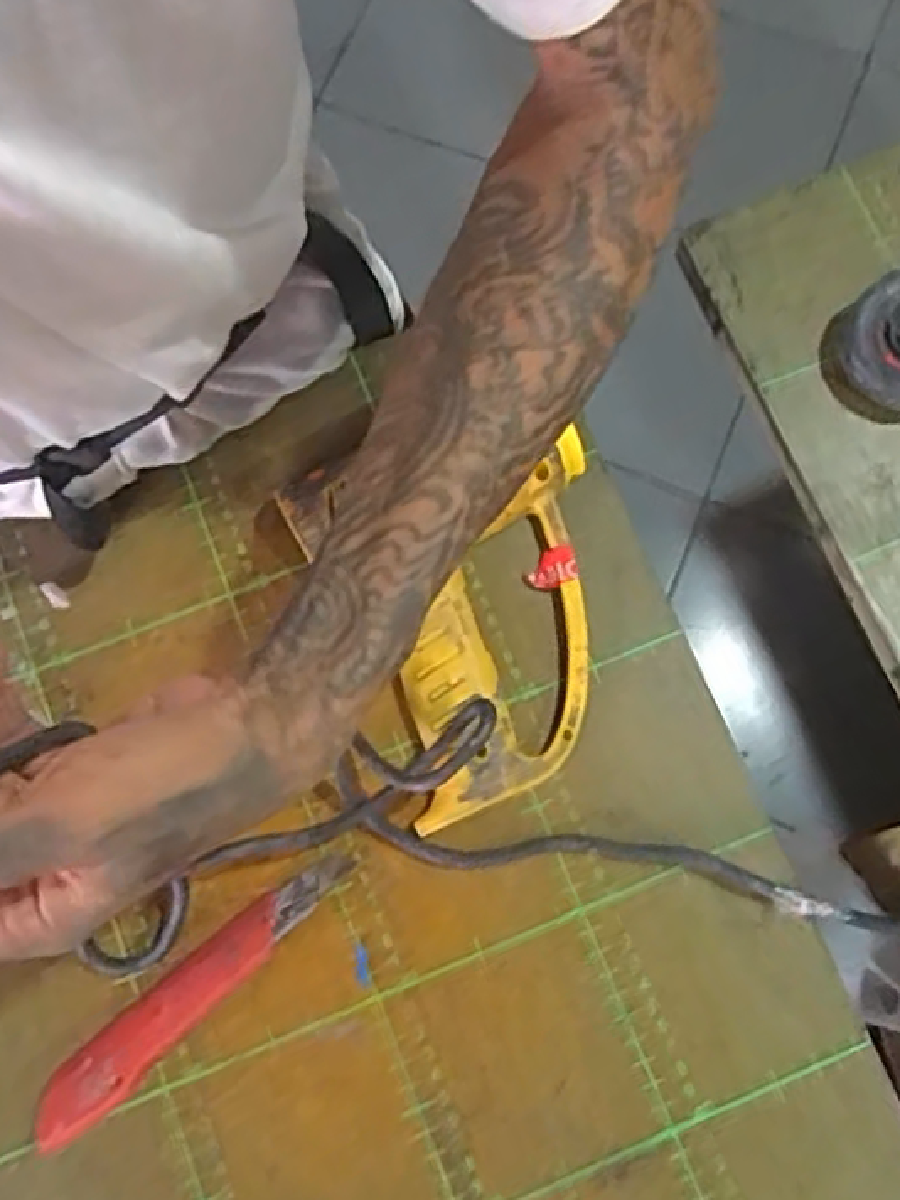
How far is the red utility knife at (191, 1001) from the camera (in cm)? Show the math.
Edge pixels: (35, 1133), (349, 858)
Physical size across the line of sight ≈ 18.7 cm
Apparent size = √((349 - 35)² + (1133 - 858)²) = 417 px
Focal length ≈ 1000 px
Depth = focal length · physical size / apparent size = 1000 · 18.7 / 417 = 44.8 cm
